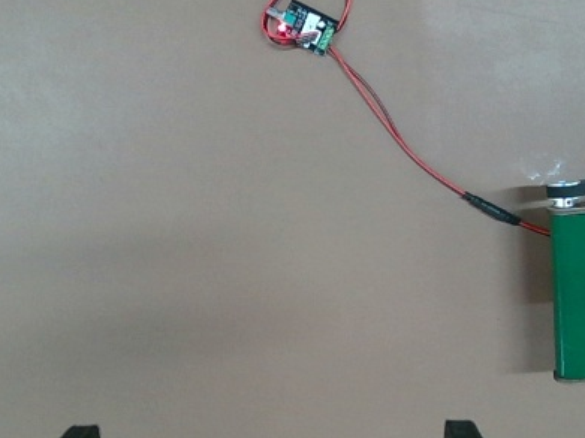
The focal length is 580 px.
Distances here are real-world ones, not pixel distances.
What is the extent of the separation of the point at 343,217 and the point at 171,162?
17.8cm

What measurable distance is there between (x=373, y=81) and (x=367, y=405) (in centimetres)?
32.8

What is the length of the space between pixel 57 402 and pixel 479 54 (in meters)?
0.559

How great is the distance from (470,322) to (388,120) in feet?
0.711

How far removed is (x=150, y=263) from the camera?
0.593m

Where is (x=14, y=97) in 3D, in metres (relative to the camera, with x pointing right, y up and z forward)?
(-0.273, 0.119, 0.577)

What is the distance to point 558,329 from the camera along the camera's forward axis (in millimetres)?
502

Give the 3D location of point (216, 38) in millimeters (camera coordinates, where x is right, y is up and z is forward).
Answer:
(-72, 172, 551)

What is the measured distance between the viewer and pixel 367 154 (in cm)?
55.7

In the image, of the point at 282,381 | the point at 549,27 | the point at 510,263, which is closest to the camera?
the point at 549,27

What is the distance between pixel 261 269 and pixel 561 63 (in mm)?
348

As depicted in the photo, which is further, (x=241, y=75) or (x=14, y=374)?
(x=14, y=374)

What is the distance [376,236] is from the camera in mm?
569

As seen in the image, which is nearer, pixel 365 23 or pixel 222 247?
pixel 365 23

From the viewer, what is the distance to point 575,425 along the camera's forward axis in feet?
1.904

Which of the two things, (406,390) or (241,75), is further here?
(406,390)

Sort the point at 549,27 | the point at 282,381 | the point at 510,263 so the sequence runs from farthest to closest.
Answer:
the point at 282,381
the point at 510,263
the point at 549,27

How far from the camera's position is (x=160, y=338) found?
0.605 metres

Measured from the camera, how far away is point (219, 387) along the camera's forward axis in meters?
0.609

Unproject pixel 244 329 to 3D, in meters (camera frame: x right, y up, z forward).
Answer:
(-0.049, -0.113, 0.596)

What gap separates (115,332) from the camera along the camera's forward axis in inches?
23.96

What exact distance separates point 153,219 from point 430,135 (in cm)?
28.4

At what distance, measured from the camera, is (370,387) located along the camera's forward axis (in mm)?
594
